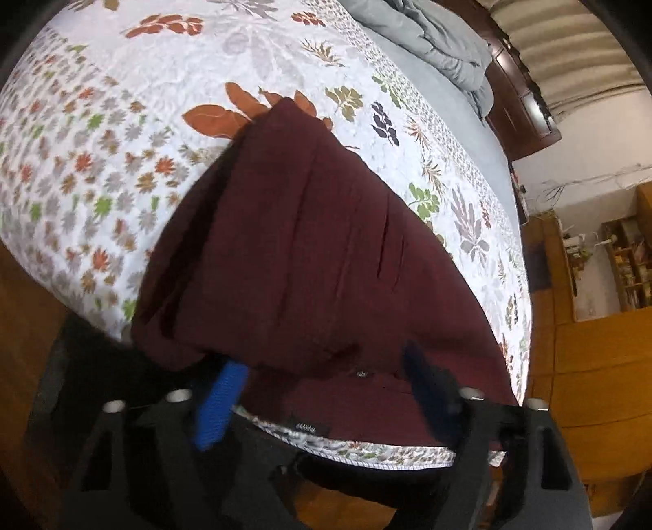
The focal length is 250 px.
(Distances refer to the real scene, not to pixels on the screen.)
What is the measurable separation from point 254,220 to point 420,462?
36.6 centimetres

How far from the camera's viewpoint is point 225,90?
149 millimetres

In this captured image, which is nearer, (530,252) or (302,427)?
(302,427)

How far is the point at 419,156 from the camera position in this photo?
0.381 metres

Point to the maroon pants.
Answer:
(310, 253)

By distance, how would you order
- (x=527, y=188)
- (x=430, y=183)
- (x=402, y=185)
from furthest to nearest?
(x=527, y=188), (x=430, y=183), (x=402, y=185)

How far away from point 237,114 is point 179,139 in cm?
5.5

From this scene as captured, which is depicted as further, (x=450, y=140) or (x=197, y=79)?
(x=450, y=140)

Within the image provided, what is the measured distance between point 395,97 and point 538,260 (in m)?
2.130

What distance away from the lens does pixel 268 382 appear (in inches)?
5.76

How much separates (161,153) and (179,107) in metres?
0.042

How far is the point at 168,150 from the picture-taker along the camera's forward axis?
0.402 feet

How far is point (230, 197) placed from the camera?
11.8 cm

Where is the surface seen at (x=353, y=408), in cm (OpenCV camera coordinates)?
(2.3, 10.5, 18.1)

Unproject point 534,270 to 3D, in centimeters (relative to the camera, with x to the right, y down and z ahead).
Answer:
(180.8, -6.6, 160.9)

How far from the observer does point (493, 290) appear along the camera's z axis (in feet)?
1.488

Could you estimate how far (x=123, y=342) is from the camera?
108 mm

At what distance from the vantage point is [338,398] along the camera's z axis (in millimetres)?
173
